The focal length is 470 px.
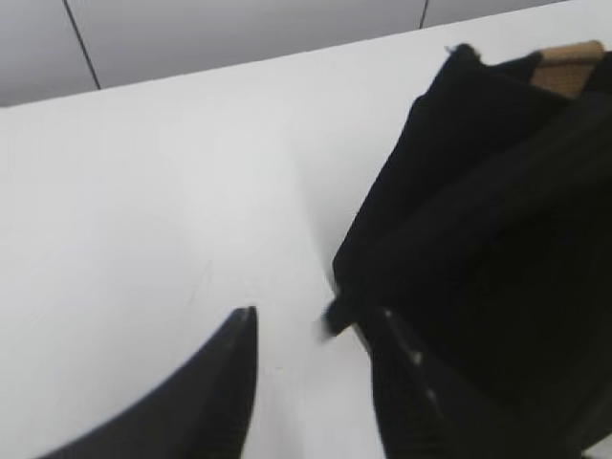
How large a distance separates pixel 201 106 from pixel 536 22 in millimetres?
396

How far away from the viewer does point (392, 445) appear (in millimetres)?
98

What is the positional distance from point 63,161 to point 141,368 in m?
0.192

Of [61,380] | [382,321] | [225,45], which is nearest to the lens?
[382,321]

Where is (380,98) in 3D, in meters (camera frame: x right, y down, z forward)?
(0.068, -0.111, 0.445)

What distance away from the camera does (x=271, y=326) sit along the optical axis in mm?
298

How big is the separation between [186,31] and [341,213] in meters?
0.300

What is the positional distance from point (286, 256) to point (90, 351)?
0.135m

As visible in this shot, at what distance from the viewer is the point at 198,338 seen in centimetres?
29.1

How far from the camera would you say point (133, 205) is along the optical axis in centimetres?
35.2

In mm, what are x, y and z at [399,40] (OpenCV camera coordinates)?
(97, -188, 506)

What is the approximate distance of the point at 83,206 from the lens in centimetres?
35.0

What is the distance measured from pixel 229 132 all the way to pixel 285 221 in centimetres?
10.5

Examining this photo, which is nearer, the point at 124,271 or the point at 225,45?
the point at 124,271

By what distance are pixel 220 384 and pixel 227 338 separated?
0.67 inches

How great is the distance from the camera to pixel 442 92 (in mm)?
184

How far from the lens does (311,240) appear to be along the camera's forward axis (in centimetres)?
34.0

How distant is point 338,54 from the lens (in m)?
0.490

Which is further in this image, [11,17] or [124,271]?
[11,17]

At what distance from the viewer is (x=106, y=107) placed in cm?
41.7

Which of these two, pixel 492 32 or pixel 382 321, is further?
pixel 492 32

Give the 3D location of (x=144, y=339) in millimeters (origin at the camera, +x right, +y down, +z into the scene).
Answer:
(-100, 76, 289)

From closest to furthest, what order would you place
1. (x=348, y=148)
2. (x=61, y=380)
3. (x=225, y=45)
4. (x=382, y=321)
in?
(x=382, y=321), (x=61, y=380), (x=348, y=148), (x=225, y=45)
